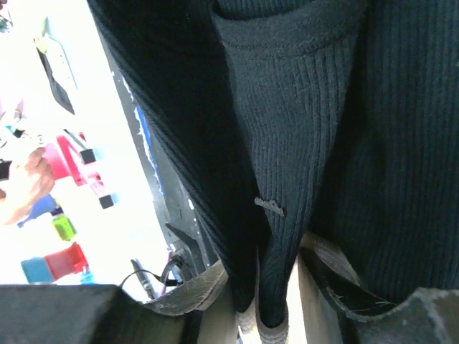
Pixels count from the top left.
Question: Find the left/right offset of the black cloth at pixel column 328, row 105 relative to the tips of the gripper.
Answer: right: 1.7 cm

